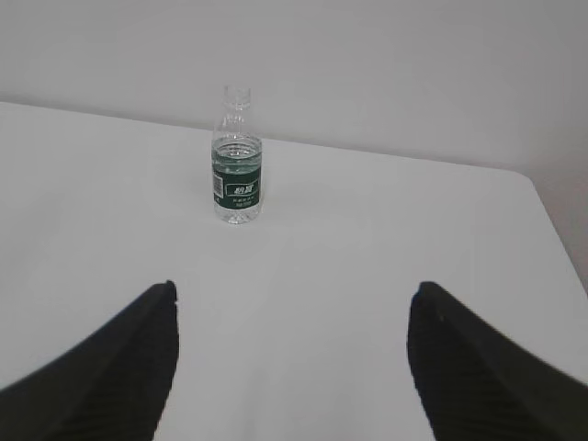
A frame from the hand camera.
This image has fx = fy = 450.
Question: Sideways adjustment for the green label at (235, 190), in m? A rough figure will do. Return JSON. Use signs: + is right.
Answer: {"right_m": -0.06}

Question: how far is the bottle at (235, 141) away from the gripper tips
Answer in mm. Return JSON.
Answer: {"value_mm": 409}

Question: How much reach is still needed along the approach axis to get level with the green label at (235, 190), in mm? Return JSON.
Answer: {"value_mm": 400}

